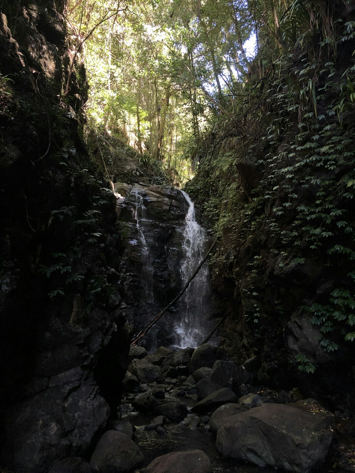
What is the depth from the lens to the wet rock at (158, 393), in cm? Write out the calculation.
Edges: (150, 393), (165, 393)
Actual size across the view ~ 30.8 cm
Apparent size = 165 - 150 = 15 px
Focal length ~ 300 px
Depth = focal length * actual size / apparent size = 300 * 30.8 / 15 = 616.0 cm
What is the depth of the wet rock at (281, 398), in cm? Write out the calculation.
Edges: (275, 398), (289, 398)
Actual size across the view ~ 27.1 cm
Apparent size = 289 - 275 = 14 px
Depth = focal length * actual size / apparent size = 300 * 27.1 / 14 = 580.7 cm
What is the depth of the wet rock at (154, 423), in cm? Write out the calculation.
Edges: (145, 428), (165, 418)
Actual size across the view ~ 40.5 cm
Apparent size = sqrt((165 - 145)**2 + (428 - 418)**2) = 22 px
Depth = focal length * actual size / apparent size = 300 * 40.5 / 22 = 552.3 cm
